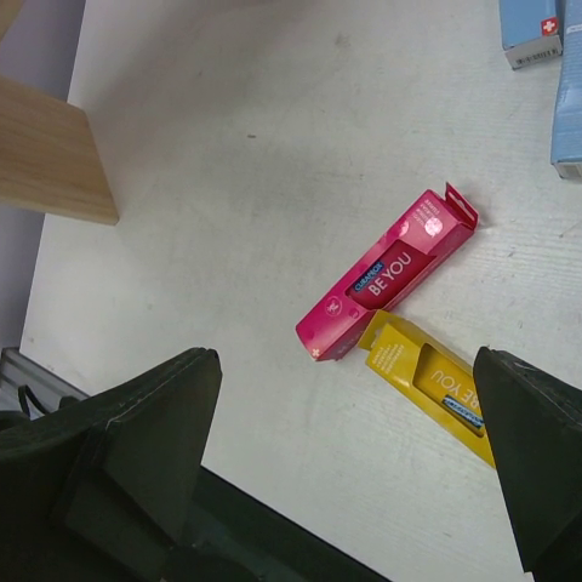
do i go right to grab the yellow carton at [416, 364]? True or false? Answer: True
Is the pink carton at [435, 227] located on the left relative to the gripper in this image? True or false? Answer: False
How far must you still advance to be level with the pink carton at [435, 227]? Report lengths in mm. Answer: 175 millimetres
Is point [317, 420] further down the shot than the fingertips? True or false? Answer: True
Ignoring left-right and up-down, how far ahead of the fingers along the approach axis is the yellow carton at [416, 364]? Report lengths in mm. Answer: 100 millimetres
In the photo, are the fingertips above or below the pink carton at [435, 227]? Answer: Below
